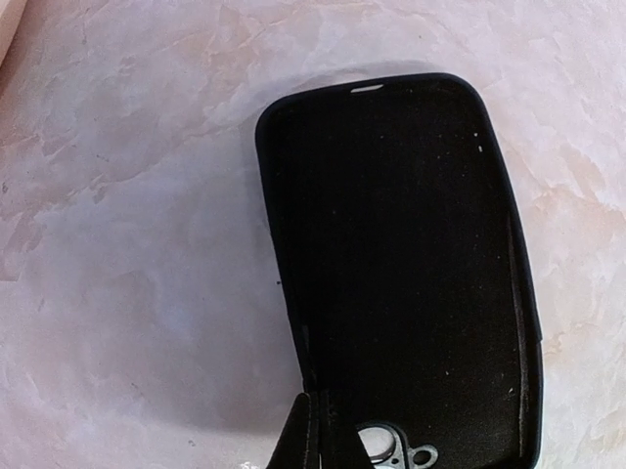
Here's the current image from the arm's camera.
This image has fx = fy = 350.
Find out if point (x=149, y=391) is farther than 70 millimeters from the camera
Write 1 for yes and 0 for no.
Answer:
1
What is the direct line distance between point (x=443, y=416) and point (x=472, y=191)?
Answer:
around 78 millimeters
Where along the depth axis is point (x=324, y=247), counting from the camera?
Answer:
around 106 millimeters
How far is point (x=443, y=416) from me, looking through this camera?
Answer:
around 102 millimeters
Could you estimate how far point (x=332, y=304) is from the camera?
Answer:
around 105 millimeters
